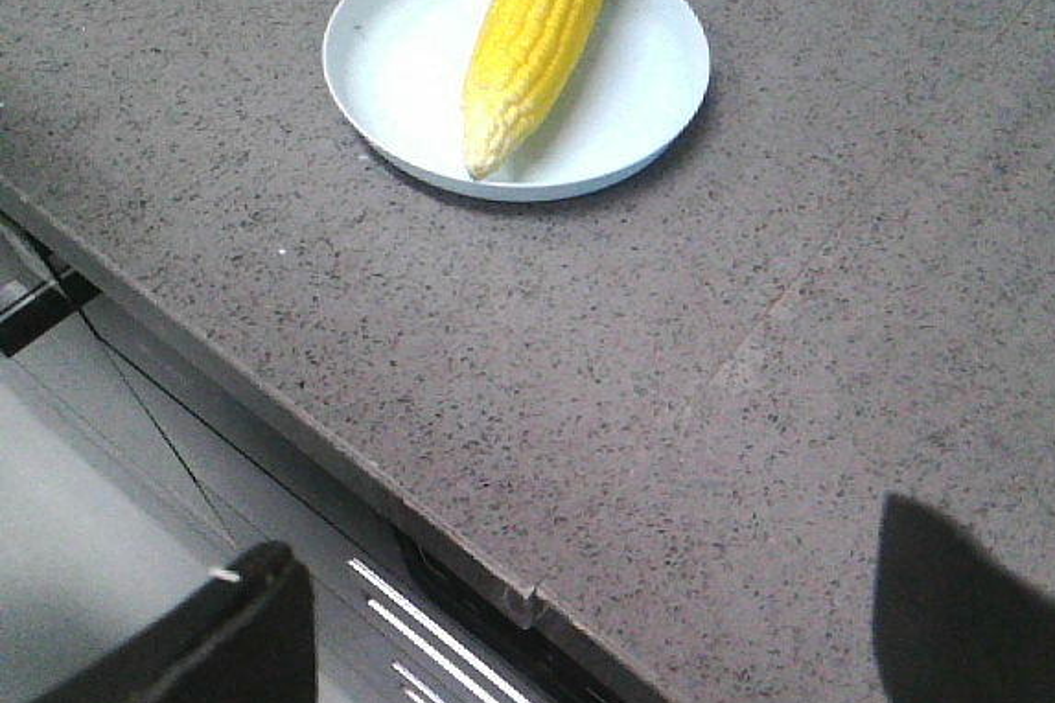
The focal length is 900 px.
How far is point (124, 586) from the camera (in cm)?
111.7
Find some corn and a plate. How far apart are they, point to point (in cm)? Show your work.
Corn: at (542, 15), depth ~ 40.5 cm
Plate: at (398, 41), depth ~ 46.1 cm
Difference in the image plane ~ 7.5 cm
Depth difference = 46.1 - 40.5 = 5.6 cm
Total distance = sqrt(difference in the image plane**2 + depth difference**2) = sqrt(7.5**2 + 5.6**2) = 9.4 cm
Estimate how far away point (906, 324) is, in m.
0.384
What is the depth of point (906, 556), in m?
0.107
